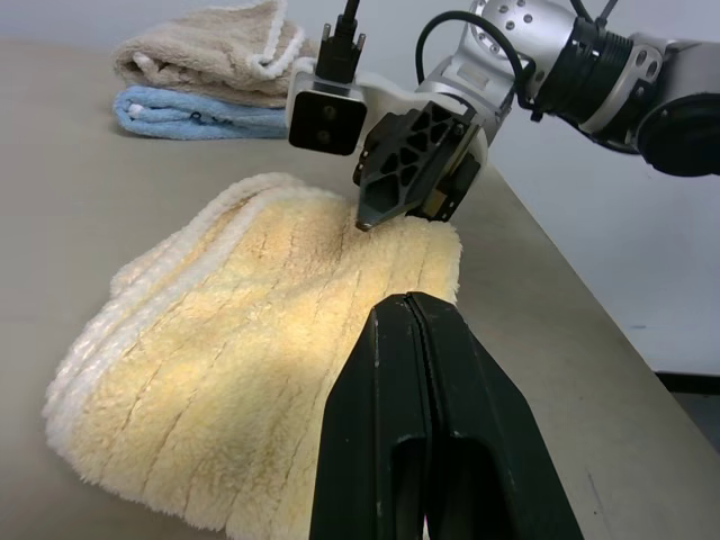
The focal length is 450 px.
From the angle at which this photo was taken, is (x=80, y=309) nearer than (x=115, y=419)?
No

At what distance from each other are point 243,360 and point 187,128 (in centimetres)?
31.5

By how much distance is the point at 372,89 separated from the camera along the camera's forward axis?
0.802 ft

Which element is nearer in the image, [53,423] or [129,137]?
[53,423]

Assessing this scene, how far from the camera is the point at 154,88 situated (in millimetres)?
378

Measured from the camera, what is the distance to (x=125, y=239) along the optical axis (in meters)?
0.264

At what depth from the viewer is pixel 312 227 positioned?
0.213 metres

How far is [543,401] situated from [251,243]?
0.155 meters

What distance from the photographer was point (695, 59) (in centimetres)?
25.9

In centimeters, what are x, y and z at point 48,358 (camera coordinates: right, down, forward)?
(-13.1, 3.6, 18.7)

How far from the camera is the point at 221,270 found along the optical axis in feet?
0.623

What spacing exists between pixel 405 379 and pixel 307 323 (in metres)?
0.103

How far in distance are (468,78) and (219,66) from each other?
20.6 cm

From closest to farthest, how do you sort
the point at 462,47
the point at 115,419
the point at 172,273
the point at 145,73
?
the point at 115,419
the point at 172,273
the point at 462,47
the point at 145,73

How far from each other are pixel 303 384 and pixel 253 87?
1.013ft

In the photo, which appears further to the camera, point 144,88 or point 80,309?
point 144,88

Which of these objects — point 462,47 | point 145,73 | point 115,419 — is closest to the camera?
point 115,419

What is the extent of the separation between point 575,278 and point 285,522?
0.252 m

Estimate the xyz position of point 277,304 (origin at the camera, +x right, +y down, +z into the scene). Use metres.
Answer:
(-0.031, 0.012, 0.172)

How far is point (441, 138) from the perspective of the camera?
0.222m

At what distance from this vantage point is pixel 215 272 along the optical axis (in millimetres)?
188

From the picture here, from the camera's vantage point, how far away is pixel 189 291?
0.176 meters

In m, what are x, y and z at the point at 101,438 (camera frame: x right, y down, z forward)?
(-0.078, 0.050, 0.135)
